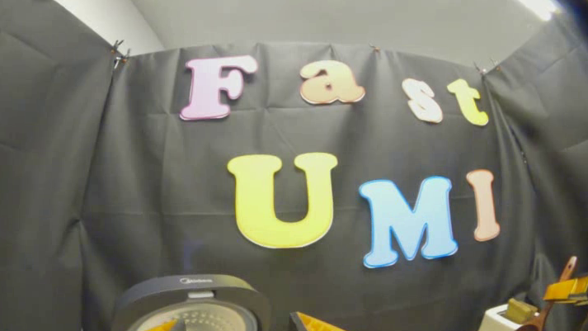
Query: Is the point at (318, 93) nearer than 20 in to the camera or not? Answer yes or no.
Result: No.
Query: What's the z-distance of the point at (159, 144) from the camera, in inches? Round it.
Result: 36
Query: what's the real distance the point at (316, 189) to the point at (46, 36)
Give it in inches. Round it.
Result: 50
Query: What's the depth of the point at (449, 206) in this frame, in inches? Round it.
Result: 36
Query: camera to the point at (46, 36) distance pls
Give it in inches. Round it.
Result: 22
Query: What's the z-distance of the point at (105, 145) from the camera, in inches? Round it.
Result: 34
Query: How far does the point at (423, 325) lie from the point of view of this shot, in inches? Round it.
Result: 29
